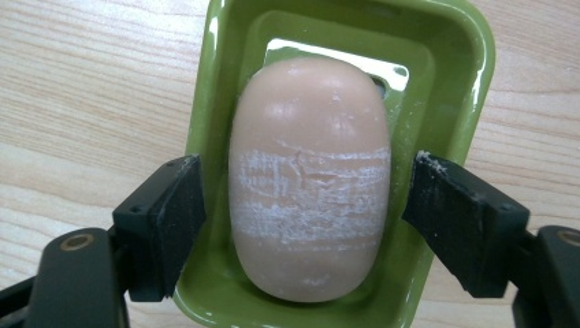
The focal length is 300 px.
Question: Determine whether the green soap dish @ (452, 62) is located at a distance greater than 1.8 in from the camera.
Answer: yes

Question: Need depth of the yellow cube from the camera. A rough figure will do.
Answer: I can't tell, because I don't see any yellow cube.

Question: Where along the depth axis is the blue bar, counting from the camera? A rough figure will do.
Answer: There isn't a blue bar in this view.

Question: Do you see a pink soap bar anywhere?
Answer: yes

